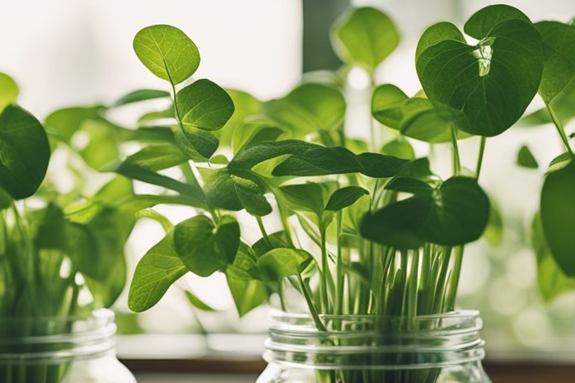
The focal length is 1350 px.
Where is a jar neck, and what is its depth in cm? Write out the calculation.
Pixel: (376, 341)
Endpoints: (265, 343), (482, 339)
Span in pixels = sqrt((482 - 265)^2 + (343 - 339)^2) = 217 px
Actual span ≈ 8.7 cm
Distance = focal length * actual span / span in pixels = 1350 * 8.7 / 217 = 54.1 cm
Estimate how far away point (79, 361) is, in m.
0.587
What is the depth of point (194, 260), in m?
0.510
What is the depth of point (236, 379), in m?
0.746
